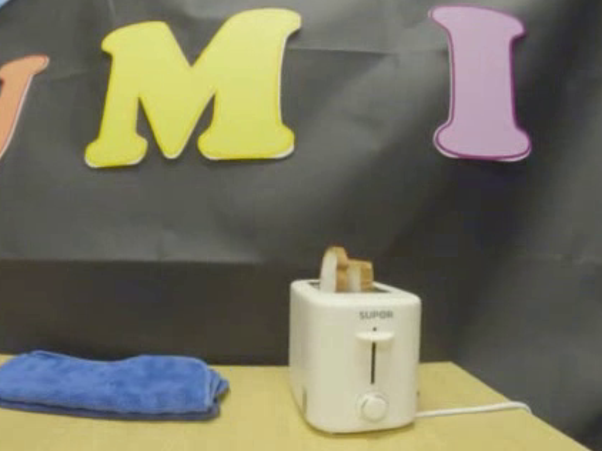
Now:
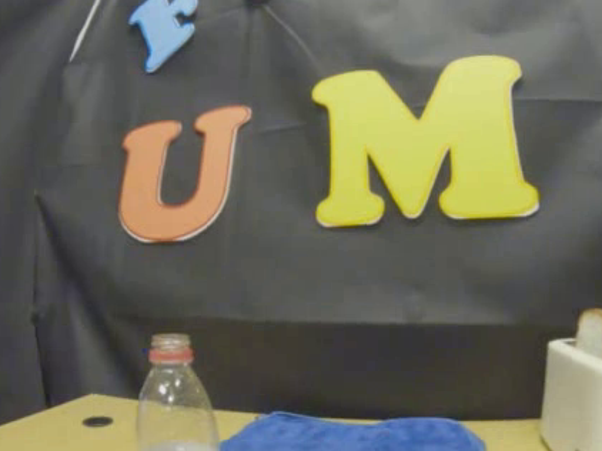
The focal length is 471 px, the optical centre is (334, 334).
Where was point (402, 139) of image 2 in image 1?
[173, 84]
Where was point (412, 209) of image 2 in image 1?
[172, 149]
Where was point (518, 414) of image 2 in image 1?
[272, 360]
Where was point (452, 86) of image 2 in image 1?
[230, 35]
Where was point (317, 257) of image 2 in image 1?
[82, 197]
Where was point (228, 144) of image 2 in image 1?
[22, 91]
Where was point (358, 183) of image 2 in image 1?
[126, 125]
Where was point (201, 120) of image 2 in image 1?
[4, 69]
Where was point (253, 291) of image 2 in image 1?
[22, 235]
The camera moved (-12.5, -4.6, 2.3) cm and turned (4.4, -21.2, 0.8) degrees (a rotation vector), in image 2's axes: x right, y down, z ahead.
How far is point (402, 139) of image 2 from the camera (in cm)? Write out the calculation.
Same point in image 1: (173, 84)
Lens distortion: too large to triangulate
Depth ~ 71.2 cm
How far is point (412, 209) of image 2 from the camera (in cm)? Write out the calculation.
Same point in image 1: (172, 149)
Lens distortion: too large to triangulate
Depth ~ 72.7 cm
